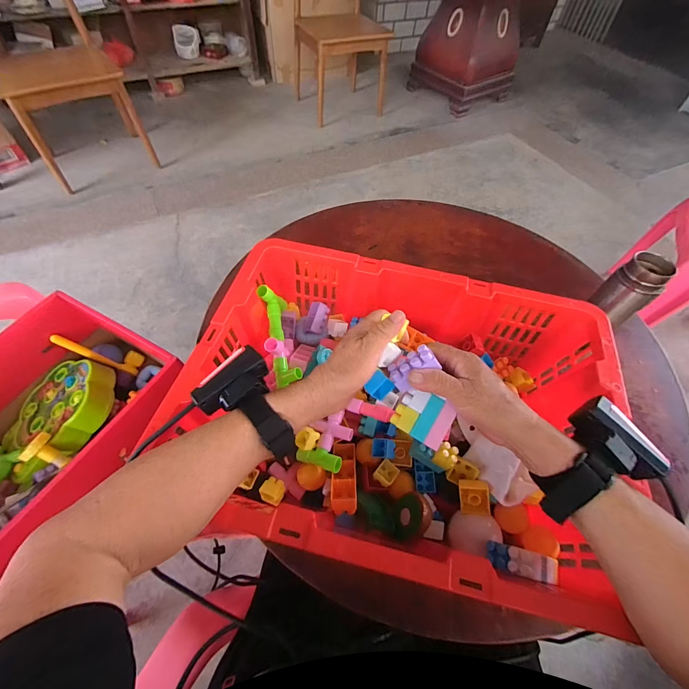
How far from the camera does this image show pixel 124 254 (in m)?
1.347

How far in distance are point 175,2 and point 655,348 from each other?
2.547 meters

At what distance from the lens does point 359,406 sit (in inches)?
17.07

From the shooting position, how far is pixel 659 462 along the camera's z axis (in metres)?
0.266

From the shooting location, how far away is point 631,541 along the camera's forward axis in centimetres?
24.3

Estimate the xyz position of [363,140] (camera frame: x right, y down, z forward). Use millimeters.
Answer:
(106, -1129, 1837)

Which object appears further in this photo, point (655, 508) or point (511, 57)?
point (511, 57)

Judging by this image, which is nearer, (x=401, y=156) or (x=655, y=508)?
(x=655, y=508)

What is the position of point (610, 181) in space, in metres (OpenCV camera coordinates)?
(1.351, -0.830, 1.685)

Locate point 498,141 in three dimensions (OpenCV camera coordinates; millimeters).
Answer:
(867, -1138, 1864)

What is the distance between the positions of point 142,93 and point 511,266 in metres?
2.293

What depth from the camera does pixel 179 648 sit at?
335 millimetres

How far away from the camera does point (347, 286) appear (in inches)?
19.37

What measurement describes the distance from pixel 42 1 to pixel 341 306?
230.2cm

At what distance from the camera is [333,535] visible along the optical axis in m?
0.280

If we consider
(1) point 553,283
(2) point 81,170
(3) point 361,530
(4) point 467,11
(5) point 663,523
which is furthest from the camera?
(4) point 467,11

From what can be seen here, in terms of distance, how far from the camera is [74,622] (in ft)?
0.608

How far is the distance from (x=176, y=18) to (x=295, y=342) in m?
2.334

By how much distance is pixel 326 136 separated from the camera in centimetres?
184.7

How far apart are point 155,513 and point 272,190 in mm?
1649

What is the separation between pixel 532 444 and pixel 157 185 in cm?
183.8

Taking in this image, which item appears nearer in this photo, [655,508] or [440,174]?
[655,508]

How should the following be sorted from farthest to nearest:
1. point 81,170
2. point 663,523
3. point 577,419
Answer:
1. point 81,170
2. point 577,419
3. point 663,523
